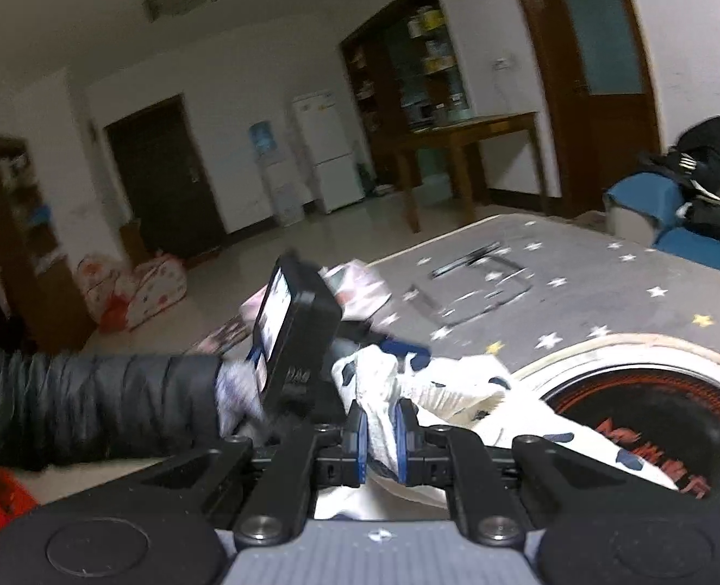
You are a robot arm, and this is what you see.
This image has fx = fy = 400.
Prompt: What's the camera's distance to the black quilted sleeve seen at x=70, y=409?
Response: 0.9 ft.

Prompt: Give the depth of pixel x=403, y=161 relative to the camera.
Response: 9.8 ft.

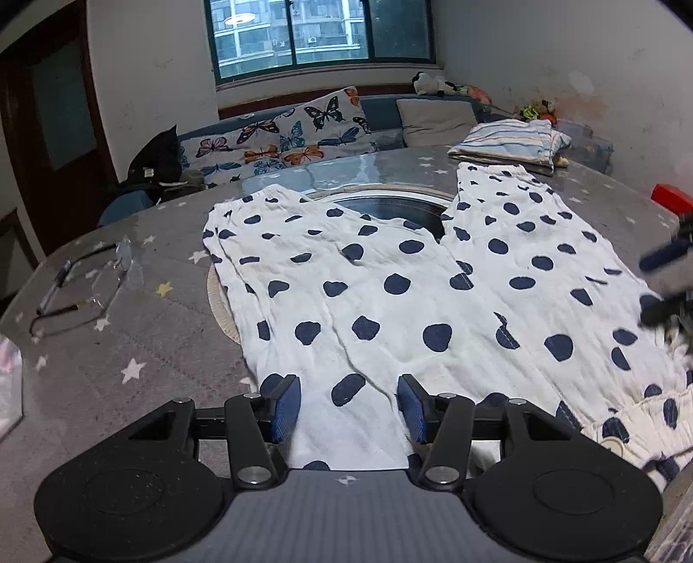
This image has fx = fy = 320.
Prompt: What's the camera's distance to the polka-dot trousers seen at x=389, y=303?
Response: 0.8 ft.

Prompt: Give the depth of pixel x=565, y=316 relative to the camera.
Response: 0.6 ft.

